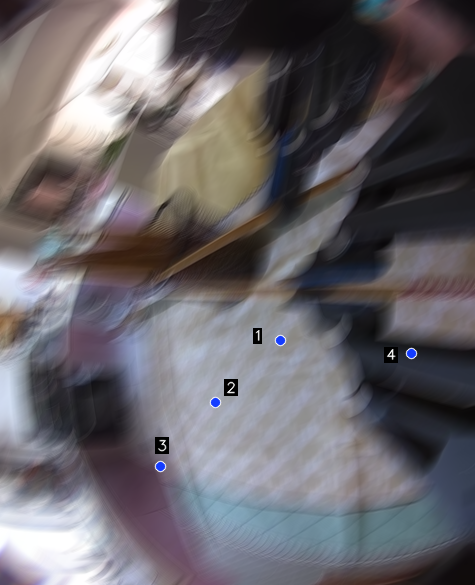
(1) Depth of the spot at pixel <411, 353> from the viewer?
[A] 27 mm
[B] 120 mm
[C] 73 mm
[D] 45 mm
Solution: [D] 45 mm
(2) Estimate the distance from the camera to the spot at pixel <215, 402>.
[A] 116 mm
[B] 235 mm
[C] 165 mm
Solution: [B] 235 mm
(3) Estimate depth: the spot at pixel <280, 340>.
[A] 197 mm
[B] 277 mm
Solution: [A] 197 mm
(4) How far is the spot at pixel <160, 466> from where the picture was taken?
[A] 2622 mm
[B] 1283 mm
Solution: [B] 1283 mm
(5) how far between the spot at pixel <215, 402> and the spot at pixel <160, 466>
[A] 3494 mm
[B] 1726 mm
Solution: [B] 1726 mm
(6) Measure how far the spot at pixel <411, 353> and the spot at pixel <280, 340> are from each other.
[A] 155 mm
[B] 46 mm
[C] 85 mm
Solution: [A] 155 mm
